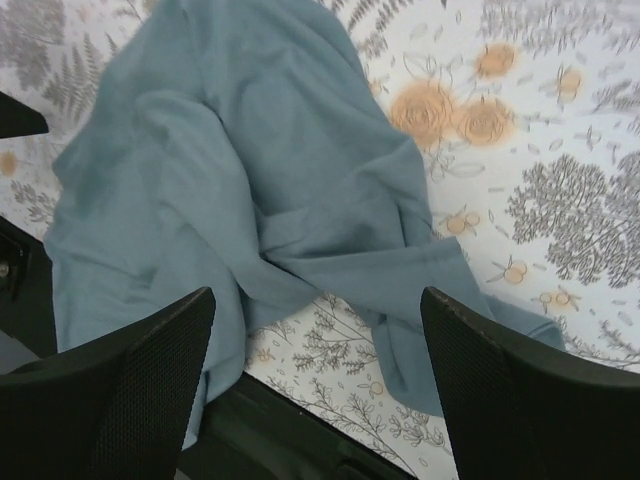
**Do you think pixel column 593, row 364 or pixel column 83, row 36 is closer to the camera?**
pixel column 593, row 364

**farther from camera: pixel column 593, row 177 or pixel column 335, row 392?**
pixel column 335, row 392

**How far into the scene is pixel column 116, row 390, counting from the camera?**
7.8cm

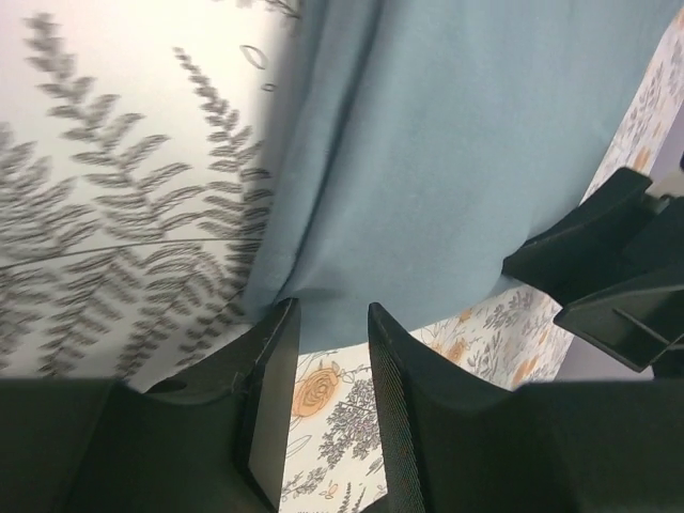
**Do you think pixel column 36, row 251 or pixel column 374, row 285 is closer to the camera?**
pixel column 36, row 251

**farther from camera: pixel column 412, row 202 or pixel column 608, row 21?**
pixel column 608, row 21

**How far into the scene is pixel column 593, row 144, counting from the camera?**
26.1cm

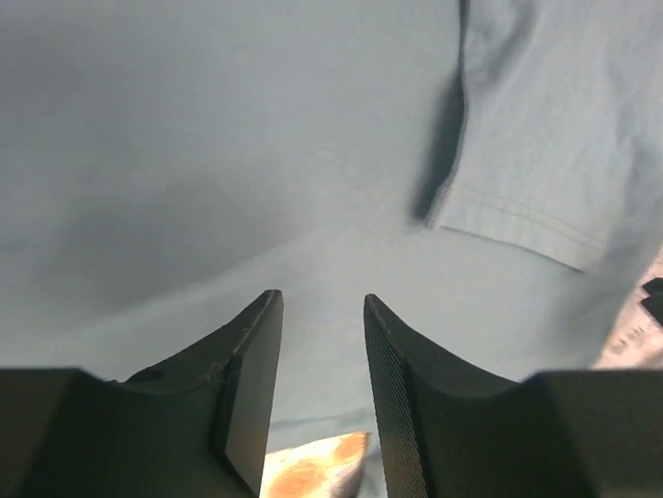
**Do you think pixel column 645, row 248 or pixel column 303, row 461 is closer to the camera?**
pixel column 303, row 461

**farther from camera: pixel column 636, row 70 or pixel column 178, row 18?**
pixel column 636, row 70

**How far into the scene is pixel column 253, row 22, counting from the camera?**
13.8cm

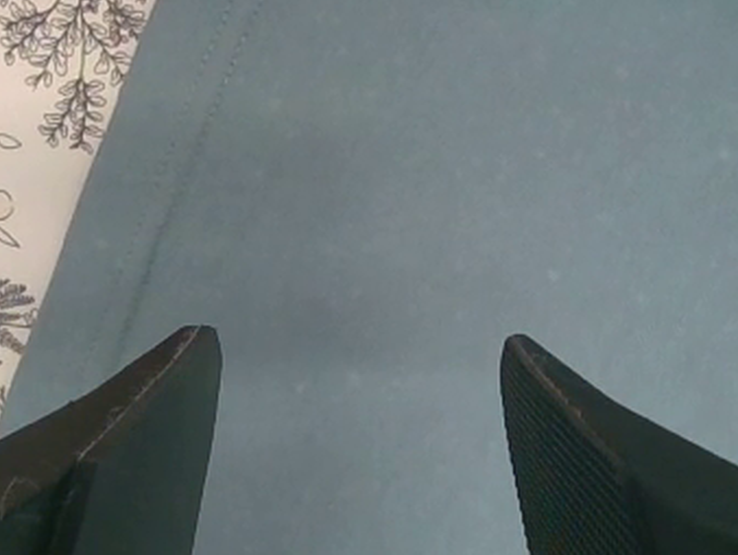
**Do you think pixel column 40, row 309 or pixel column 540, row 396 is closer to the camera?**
pixel column 540, row 396

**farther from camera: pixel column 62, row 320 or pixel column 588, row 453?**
pixel column 62, row 320

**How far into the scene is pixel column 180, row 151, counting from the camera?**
20.9cm

